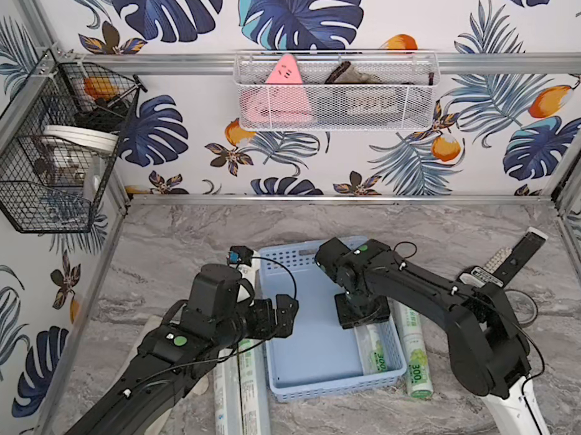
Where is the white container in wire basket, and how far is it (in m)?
(89, 159), 0.819 m
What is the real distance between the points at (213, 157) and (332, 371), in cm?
63.1
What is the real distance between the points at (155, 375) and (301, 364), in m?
0.438
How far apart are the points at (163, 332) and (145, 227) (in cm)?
66.2
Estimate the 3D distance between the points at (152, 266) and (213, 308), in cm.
55.6
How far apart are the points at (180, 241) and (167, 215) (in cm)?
9.8
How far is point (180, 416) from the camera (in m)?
0.879
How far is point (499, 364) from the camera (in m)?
0.602
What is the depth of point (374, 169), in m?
1.220
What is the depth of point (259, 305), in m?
0.716
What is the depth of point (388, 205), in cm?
124.4
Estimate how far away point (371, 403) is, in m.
0.896
